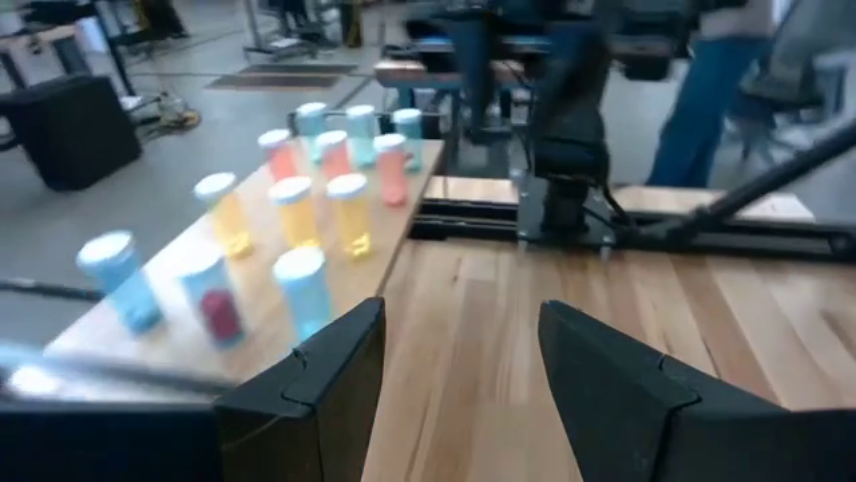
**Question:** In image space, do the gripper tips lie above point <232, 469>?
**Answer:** yes

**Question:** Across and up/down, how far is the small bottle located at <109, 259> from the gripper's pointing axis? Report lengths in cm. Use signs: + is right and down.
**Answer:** [-20, 4]

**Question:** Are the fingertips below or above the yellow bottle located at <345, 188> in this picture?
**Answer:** below

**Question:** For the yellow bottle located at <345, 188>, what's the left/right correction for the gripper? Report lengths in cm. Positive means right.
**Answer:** -7

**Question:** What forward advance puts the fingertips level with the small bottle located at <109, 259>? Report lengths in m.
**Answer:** 0.13

